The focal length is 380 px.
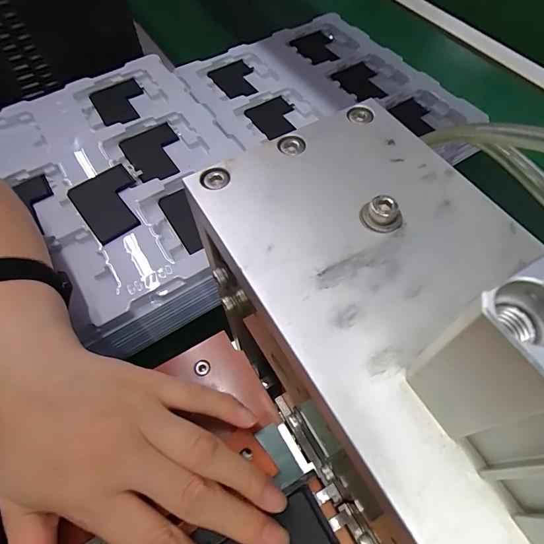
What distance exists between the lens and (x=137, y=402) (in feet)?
0.594

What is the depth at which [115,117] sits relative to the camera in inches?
15.98

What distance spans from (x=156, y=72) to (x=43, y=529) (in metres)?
0.459

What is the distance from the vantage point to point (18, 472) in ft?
0.561

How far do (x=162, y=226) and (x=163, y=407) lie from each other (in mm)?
197

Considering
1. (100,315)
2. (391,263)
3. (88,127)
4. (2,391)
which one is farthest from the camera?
(88,127)

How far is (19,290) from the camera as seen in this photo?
0.741ft

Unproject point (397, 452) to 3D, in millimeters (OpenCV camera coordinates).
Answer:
(28, 40, 83)

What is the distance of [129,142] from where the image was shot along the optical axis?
1.334ft

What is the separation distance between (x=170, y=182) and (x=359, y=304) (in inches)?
11.81

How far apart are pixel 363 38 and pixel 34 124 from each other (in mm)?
454

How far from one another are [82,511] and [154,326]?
0.185 meters

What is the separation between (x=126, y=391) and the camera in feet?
0.604

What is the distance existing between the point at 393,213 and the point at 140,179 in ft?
1.025

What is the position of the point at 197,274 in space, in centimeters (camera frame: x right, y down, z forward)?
(-6.2, 0.2, 31.5)

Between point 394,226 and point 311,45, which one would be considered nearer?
point 394,226

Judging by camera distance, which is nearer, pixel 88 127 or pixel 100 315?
pixel 100 315

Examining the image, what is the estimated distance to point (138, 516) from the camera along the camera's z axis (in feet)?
0.533

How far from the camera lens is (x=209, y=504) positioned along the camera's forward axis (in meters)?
0.167

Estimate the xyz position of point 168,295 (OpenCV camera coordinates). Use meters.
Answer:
(-0.086, 0.019, 0.313)

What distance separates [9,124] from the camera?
0.422 metres

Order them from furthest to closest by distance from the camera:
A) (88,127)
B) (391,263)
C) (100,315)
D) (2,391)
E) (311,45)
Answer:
(311,45) → (88,127) → (100,315) → (2,391) → (391,263)

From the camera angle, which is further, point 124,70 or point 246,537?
point 124,70
